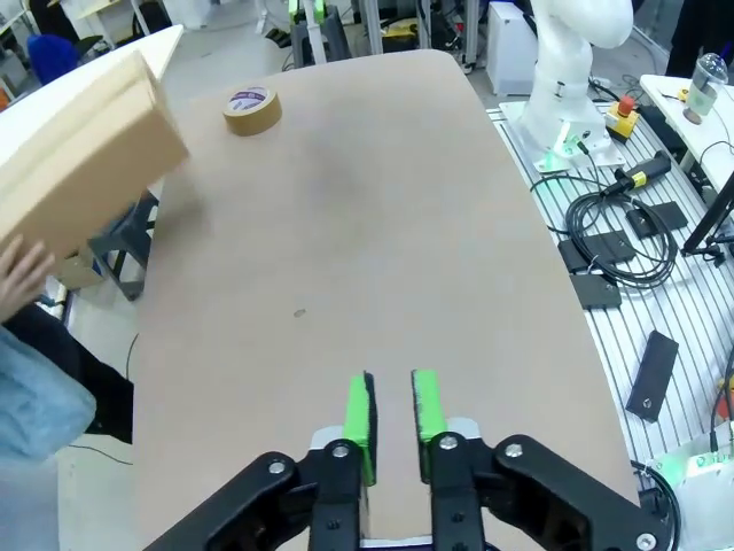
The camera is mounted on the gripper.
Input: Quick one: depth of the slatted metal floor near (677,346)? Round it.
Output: Estimated at 56 cm.
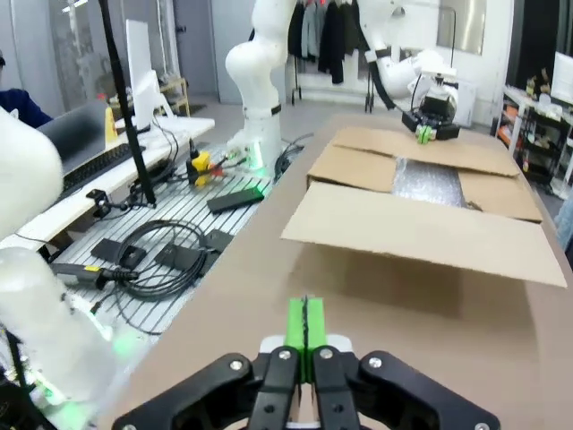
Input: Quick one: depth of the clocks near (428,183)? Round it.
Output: Estimated at 45 cm.
